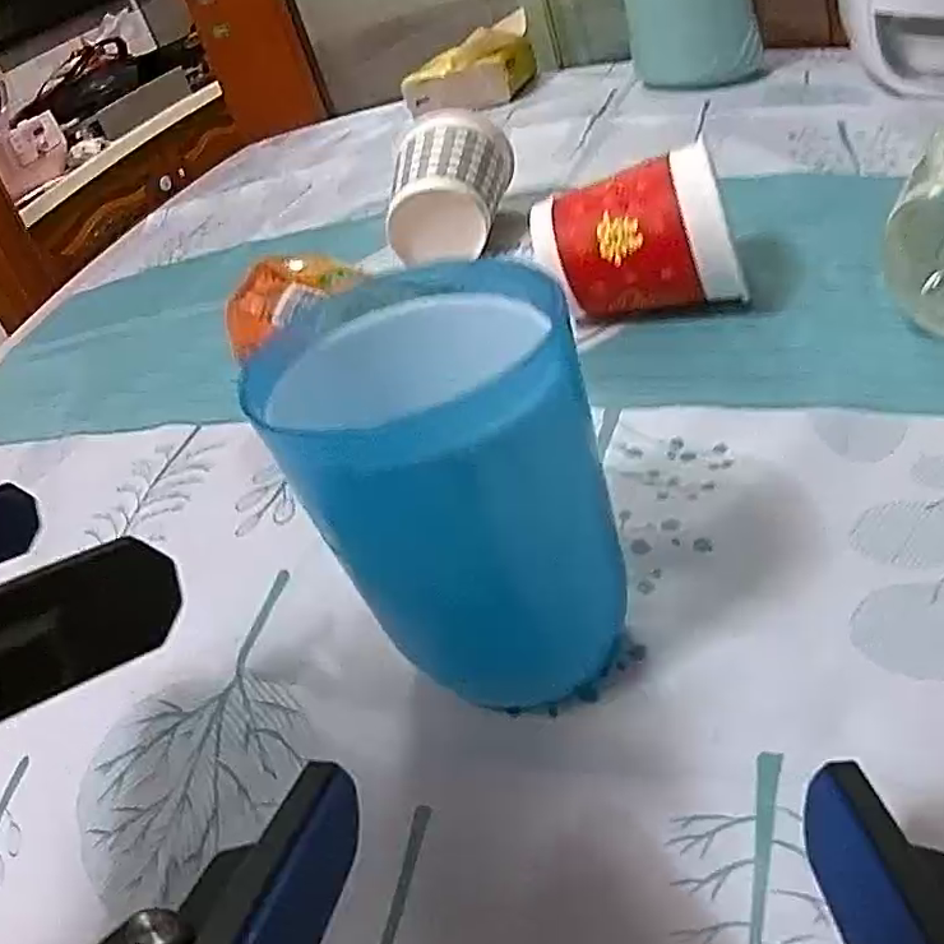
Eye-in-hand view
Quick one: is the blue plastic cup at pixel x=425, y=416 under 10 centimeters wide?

Yep.

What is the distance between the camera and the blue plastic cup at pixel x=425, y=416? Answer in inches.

5.0 inches.

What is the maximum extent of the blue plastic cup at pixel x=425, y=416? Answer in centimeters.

10.9 centimeters.

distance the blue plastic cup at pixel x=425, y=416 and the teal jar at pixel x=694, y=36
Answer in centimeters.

57.7 centimeters.

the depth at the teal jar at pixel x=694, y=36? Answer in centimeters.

52.2 centimeters.

